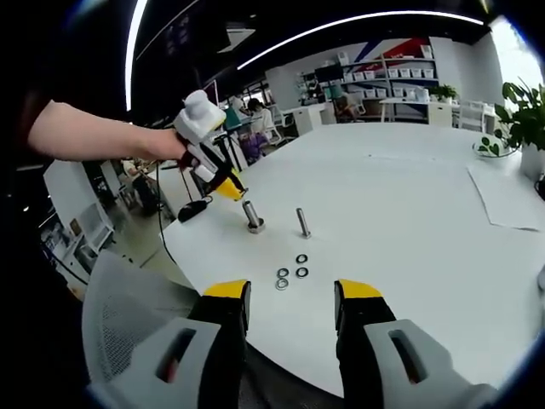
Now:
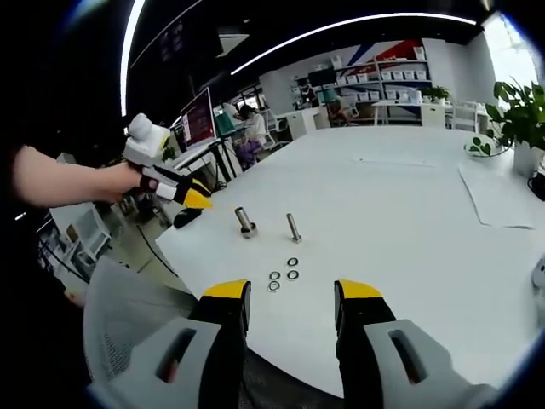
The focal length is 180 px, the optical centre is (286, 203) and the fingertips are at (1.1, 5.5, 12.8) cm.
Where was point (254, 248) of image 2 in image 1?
[261, 244]
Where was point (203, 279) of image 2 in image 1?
[208, 276]
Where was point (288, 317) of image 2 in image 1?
[295, 316]
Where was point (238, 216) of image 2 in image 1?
[246, 210]
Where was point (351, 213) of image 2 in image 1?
[361, 209]
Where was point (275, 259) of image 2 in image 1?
[283, 255]
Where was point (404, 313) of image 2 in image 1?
[406, 312]
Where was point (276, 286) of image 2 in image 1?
[284, 283]
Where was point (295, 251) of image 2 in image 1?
[305, 248]
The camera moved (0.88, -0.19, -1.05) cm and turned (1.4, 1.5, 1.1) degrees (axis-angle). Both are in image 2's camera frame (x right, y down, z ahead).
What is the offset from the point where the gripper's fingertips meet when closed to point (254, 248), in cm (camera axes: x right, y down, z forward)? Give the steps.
Same point in image 1: (261, 244)
Lens distortion: small
With the camera's turn undone = (261, 244) rotated by (-1.4, -1.5, -1.1) degrees = (257, 249)
Shift in x = 257 - 254 = 3 px, too small to triangulate
Estimated depth ≈ 34.6 cm
Right of the camera ≈ -6.3 cm
Down from the camera ≈ 8.9 cm
From the fingertips = (right, down, depth) - fingertips = (-6.3, 8.9, 34.6) - (1.1, 5.5, 12.8) = (-7.4, 3.4, 21.8) cm
Would the fingertips close on that exact spot? no
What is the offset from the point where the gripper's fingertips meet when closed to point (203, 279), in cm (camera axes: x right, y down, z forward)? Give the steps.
Same point in image 1: (208, 276)
Lens distortion: too large to triangulate
Estimated depth ≈ 30.1 cm
Right of the camera ≈ -16.2 cm
Down from the camera ≈ 14.9 cm
From the fingertips = (right, down, depth) - fingertips = (-16.2, 14.9, 30.1) - (1.1, 5.5, 12.8) = (-17.3, 9.4, 17.3) cm
Would the fingertips close on that exact spot? no
